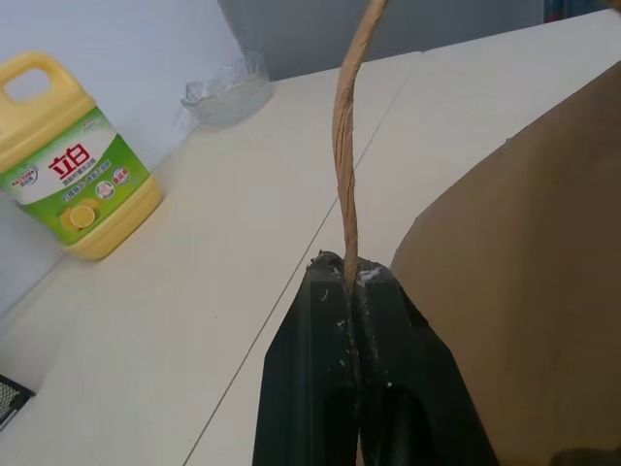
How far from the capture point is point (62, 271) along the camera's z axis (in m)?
0.51

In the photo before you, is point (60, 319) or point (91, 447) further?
point (60, 319)

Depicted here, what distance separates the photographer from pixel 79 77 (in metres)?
0.54

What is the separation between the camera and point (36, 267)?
1.679 feet

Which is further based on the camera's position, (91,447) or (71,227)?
(71,227)

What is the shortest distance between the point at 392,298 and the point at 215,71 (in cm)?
77.7

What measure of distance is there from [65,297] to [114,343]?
15.2 centimetres

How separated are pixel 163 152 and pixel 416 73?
0.43 m

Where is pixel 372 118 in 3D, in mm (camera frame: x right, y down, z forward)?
(76, -144, 475)

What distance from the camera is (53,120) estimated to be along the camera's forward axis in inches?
16.33

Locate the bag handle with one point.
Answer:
(346,146)

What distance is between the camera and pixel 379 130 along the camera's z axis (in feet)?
1.46

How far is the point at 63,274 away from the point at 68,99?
0.741ft

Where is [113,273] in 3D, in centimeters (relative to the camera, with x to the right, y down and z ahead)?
(-23.7, 4.7, 45.6)

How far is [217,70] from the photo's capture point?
0.75 metres

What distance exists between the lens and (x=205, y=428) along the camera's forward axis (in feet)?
0.84

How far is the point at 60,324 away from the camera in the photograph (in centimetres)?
42.0

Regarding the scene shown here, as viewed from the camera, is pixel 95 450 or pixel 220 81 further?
pixel 220 81
